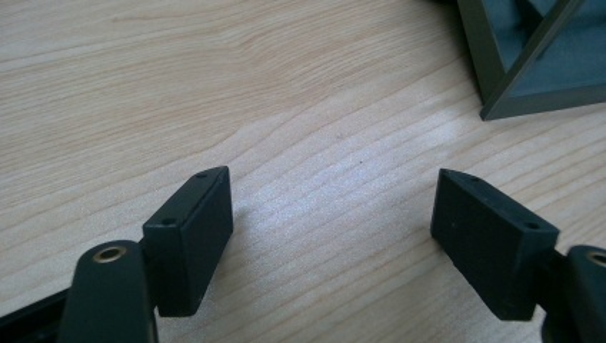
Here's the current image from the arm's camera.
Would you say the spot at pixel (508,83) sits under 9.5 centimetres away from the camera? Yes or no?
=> no
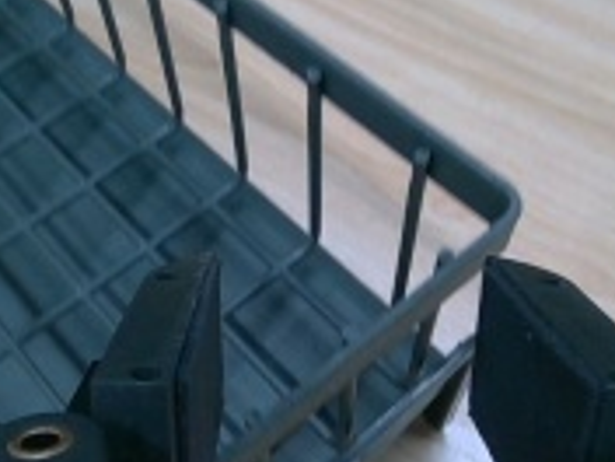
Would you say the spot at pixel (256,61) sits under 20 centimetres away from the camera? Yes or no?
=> no
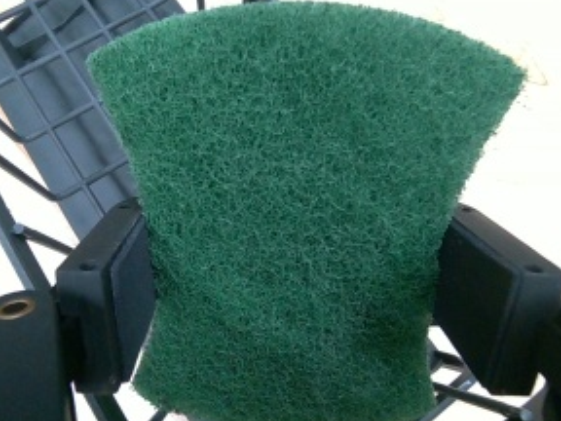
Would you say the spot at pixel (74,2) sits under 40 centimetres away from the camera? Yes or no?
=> yes
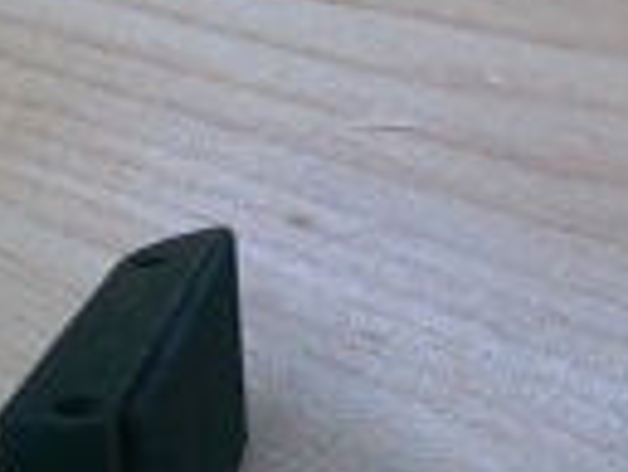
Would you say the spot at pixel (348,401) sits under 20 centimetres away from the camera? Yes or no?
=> yes
